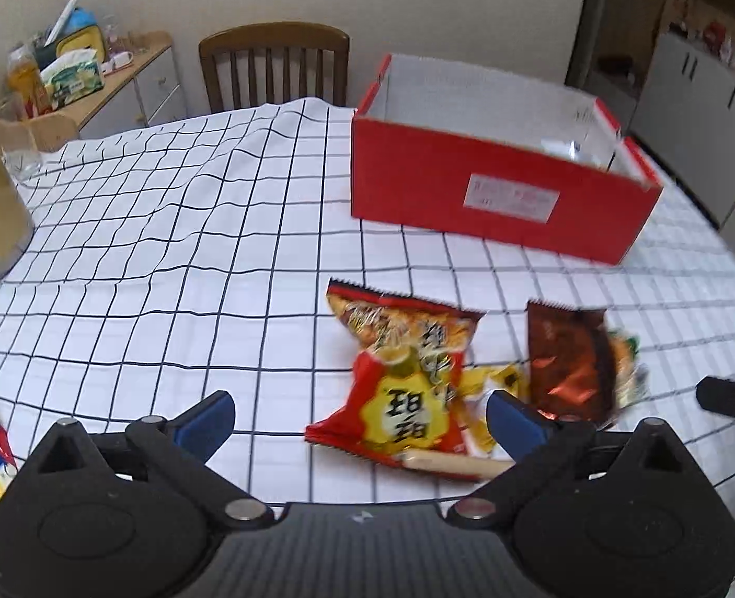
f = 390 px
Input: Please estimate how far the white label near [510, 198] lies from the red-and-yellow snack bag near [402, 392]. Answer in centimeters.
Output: 20.3 cm.
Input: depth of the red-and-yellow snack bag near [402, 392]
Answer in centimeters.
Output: 20.3 cm.
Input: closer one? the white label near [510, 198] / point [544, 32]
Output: The white label near [510, 198].
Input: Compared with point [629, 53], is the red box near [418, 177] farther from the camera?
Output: No.
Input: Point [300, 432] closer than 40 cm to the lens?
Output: Yes.
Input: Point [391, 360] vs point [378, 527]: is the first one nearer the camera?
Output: No.
